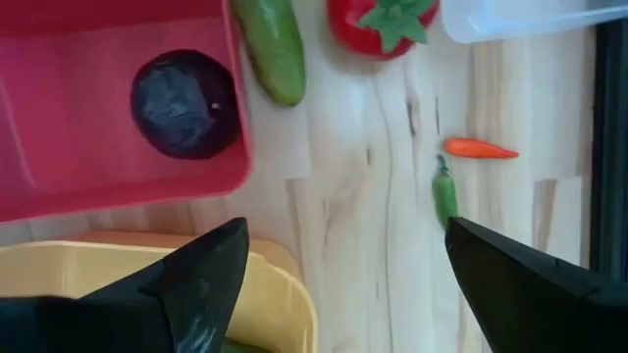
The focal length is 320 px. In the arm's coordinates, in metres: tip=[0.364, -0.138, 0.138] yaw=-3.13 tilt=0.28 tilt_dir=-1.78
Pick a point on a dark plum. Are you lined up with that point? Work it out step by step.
Dark plum: pixel (183, 103)
Where the gripper would land: (320, 186)
Error right in the picture ≈ -0.082 m
Error up in the picture ≈ 0.055 m
Picture right, in the arm's axes = (cos(yaw), sin(yaw)) = (cos(-3.13), sin(-3.13)) = (-1.000, -0.012)
Picture up, in the arm's axes = (-sin(yaw), cos(yaw)) = (0.012, -1.000)
Move = error right × picture right + error up × picture up = -0.082 × (-1.000, -0.012) + 0.055 × (0.012, -1.000) = (0.083, -0.054) m
Target = tip + move = (0.364, -0.138) + (0.083, -0.054) = (0.447, -0.192) m
Length of the move = √(0.083² + (-0.054)²) = 0.099 m
Lined up (within 0.02 m)? 0.099 ≥ 0.02, so no
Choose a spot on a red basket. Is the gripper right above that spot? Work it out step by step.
Red basket: pixel (81, 163)
Where the gripper would land: (320, 186)
Error right in the picture ≈ -0.178 m
Error up in the picture ≈ 0.019 m
Picture right, in the arm's axes = (cos(yaw), sin(yaw)) = (cos(-3.13), sin(-3.13)) = (-1.000, -0.012)
Picture up, in the arm's axes = (-sin(yaw), cos(yaw)) = (0.012, -1.000)
Move = error right × picture right + error up × picture up = -0.178 × (-1.000, -0.012) + 0.019 × (0.012, -1.000) = (0.178, -0.017) m
Target = tip + move = (0.364, -0.138) + (0.178, -0.017) = (0.542, -0.155) m
Length of the move = √(0.178² + (-0.017)²) = 0.179 m
Lined up (within 0.02 m)? 0.179 ≥ 0.02, so no
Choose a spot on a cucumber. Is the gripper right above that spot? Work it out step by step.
Cucumber: pixel (267, 20)
Where the gripper would land: (320, 186)
Error right in the picture ≈ -0.036 m
Error up in the picture ≈ 0.106 m
Picture right, in the arm's axes = (cos(yaw), sin(yaw)) = (cos(-3.13), sin(-3.13)) = (-1.000, -0.012)
Picture up, in the arm's axes = (-sin(yaw), cos(yaw)) = (0.012, -1.000)
Move = error right × picture right + error up × picture up = -0.036 × (-1.000, -0.012) + 0.106 × (0.012, -1.000) = (0.037, -0.106) m
Target = tip + move = (0.364, -0.138) + (0.037, -0.106) = (0.401, -0.244) m
Length of the move = √(0.037² + (-0.106)²) = 0.112 m
Lined up (within 0.02 m)? 0.112 ≥ 0.02, so no
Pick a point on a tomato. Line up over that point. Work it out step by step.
Tomato: pixel (358, 38)
Where the gripper would land: (320, 186)
Error right in the picture ≈ 0.018 m
Error up in the picture ≈ 0.094 m
Picture right, in the arm's axes = (cos(yaw), sin(yaw)) = (cos(-3.13), sin(-3.13)) = (-1.000, -0.012)
Picture up, in the arm's axes = (-sin(yaw), cos(yaw)) = (0.012, -1.000)
Move = error right × picture right + error up × picture up = 0.018 × (-1.000, -0.012) + 0.094 × (0.012, -1.000) = (-0.017, -0.094) m
Target = tip + move = (0.364, -0.138) + (-0.017, -0.094) = (0.347, -0.232) m
Length of the move = √((-0.017)² + (-0.094)²) = 0.096 m
Lined up before moving (within 0.02 m)? 0.096 ≥ 0.02, so no
